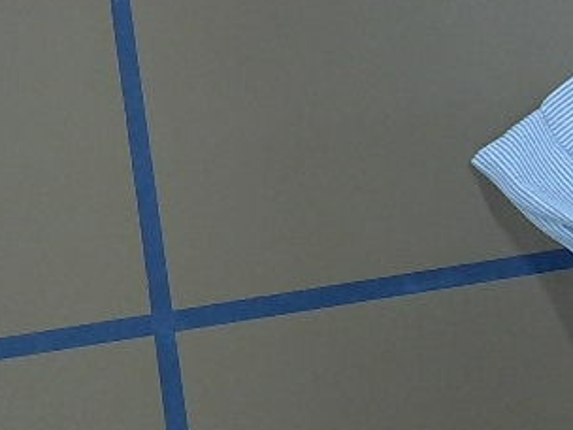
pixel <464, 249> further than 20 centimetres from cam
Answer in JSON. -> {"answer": true}
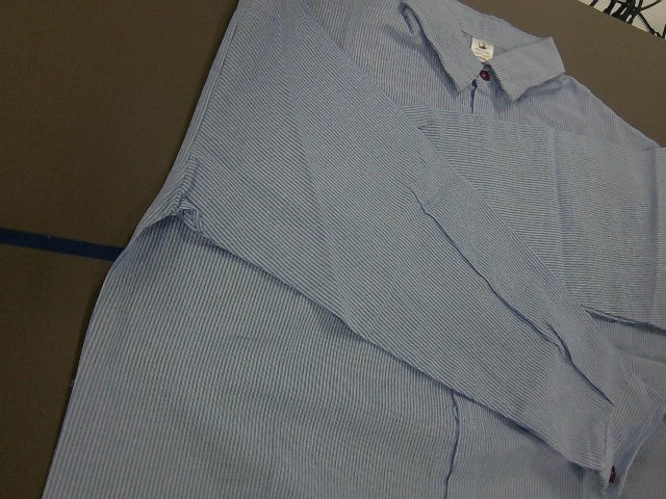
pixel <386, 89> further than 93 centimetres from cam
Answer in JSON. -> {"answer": false}
